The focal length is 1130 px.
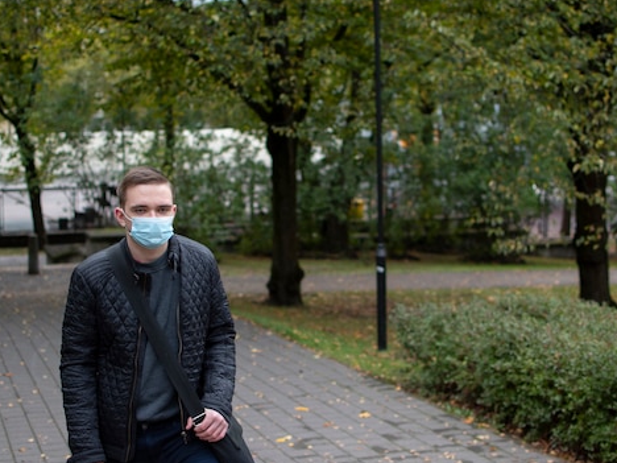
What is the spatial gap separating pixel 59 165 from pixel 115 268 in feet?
89.7

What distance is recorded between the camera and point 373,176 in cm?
3166

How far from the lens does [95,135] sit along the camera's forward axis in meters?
31.7

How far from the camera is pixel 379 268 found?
1413 centimetres

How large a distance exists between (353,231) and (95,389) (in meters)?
28.3

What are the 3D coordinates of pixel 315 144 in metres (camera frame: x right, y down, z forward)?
(0.16, -1.97, 25.65)

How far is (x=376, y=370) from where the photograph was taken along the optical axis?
12.0 metres

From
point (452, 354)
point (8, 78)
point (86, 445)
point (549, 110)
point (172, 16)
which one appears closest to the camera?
point (86, 445)

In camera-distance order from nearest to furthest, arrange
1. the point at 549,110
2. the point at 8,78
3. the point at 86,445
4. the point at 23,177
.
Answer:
1. the point at 86,445
2. the point at 549,110
3. the point at 8,78
4. the point at 23,177

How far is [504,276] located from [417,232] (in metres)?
5.54

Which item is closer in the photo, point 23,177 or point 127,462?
point 127,462

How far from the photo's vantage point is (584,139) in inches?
502

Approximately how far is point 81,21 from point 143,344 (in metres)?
13.6

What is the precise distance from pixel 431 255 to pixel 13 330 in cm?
1995

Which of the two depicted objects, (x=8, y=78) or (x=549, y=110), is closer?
(x=549, y=110)

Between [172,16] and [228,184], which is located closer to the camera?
[172,16]

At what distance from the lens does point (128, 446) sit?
429 cm

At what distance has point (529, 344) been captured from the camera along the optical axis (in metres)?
9.01

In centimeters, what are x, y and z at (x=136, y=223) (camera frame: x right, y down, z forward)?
(-65, -3, 430)

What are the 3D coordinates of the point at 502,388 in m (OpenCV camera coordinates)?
(1.53, 1.24, 8.96)

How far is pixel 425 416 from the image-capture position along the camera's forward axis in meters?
9.50

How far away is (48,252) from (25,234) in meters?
6.74

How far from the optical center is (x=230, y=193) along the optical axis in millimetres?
30860
